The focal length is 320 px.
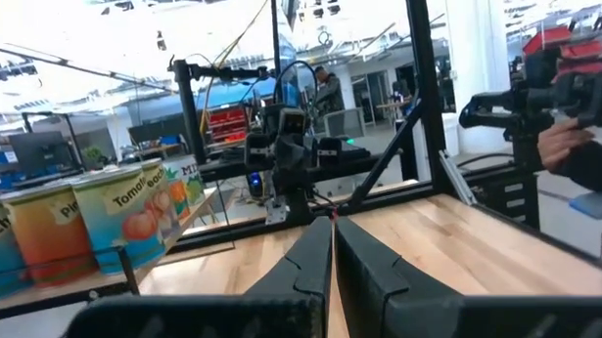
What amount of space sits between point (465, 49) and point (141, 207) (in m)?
4.396

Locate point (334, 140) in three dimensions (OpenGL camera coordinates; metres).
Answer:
(0.066, 0.057, -0.629)

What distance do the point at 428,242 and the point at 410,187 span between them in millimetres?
289

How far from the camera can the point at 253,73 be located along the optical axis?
1347 mm

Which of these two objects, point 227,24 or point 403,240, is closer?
point 403,240

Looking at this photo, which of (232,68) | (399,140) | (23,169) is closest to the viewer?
(399,140)

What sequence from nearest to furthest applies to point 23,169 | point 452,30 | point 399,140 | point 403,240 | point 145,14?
point 403,240, point 399,140, point 23,169, point 452,30, point 145,14

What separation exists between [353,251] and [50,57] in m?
5.121

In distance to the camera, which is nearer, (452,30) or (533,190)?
(533,190)

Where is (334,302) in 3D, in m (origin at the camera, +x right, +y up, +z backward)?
(0.046, -0.186, -0.436)

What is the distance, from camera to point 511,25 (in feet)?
12.677

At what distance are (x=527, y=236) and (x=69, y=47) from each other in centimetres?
532.6

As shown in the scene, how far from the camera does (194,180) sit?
1.860 feet

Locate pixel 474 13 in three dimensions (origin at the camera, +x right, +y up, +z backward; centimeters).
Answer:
(203.4, 183.2, -370.5)

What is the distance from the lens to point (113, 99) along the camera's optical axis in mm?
4374

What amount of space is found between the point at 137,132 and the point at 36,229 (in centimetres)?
468.3

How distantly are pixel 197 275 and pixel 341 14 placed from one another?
4675mm

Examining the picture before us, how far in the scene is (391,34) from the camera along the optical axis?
463.2 cm

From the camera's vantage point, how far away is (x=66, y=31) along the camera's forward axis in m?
4.176

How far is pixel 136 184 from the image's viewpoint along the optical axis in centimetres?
32.3

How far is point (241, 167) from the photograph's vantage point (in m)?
1.164

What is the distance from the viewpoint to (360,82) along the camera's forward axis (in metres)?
4.739

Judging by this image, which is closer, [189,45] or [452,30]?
[452,30]
